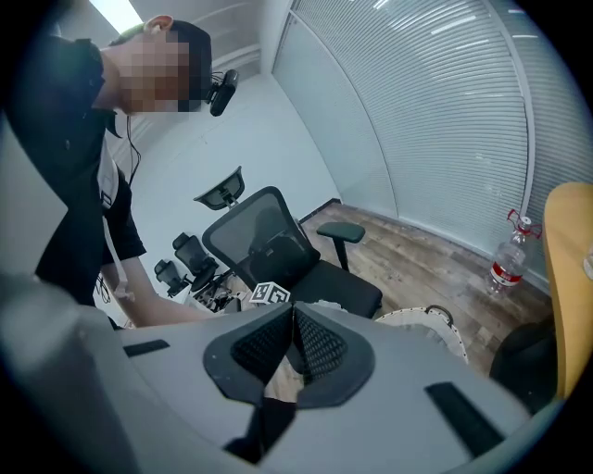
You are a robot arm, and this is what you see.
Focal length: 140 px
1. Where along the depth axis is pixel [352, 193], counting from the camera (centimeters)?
about 189.1 centimeters
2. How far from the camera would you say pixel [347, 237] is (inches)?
about 19.2 inches
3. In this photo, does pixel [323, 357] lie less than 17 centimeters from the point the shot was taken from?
yes
